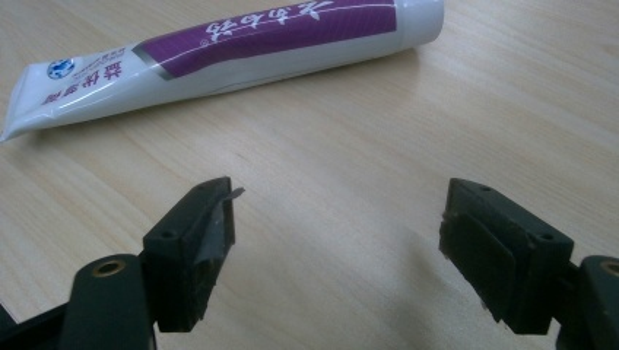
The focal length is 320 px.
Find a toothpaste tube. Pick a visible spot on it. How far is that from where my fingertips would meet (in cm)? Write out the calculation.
Where the fingertips would meet: at (334, 193), depth ≈ 11.2 cm
Toothpaste tube: at (244, 51), depth ≈ 13.4 cm
Ahead = object depth - fingertip depth = 13.4 - 11.2 = 2.2 cm
Right of the fingertips ≈ -3.6 cm
Down from the fingertips ≈ -5.9 cm
Straight-line distance = √(ahead² + right² + down²) = √(2.2² + (-3.6)² + (-5.9)²) = 7.3 cm
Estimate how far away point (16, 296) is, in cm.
11.8
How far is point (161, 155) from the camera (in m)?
0.144
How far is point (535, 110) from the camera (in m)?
0.150
